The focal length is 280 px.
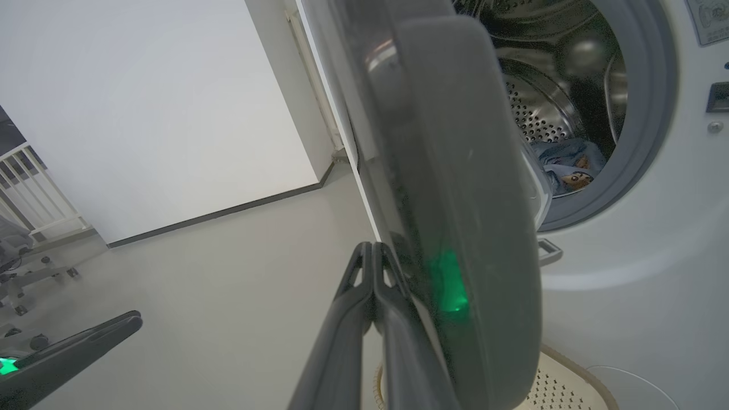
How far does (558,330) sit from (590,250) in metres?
0.13

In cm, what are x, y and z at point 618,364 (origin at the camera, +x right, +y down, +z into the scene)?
(30.5, 19.3, 31.6)

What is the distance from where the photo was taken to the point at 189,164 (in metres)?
1.55

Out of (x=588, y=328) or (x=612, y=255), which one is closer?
(x=612, y=255)

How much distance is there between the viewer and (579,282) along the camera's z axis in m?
0.31

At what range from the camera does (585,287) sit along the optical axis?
0.997 ft

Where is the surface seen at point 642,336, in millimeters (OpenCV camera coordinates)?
(295, 141, 279)

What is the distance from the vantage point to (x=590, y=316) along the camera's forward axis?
0.32 m

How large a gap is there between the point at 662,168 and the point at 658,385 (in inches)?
10.15

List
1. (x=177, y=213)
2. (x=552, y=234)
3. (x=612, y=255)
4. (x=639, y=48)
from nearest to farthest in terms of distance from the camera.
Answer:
(x=639, y=48), (x=612, y=255), (x=552, y=234), (x=177, y=213)

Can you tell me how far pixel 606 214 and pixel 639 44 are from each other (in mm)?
153

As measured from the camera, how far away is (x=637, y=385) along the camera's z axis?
310 mm

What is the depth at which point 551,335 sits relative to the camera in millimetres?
375

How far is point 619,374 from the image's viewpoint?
1.053ft

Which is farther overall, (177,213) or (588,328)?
(177,213)

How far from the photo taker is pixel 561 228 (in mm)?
311

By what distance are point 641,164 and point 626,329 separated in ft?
0.61

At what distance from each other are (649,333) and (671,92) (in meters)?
0.24

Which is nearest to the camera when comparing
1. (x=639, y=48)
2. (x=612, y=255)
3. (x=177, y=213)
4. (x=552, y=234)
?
(x=639, y=48)

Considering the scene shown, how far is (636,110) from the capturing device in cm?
21.4

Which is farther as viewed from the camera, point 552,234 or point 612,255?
point 552,234

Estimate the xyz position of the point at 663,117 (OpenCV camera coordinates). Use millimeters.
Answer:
(233, -66, 205)

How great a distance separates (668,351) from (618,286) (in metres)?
0.08
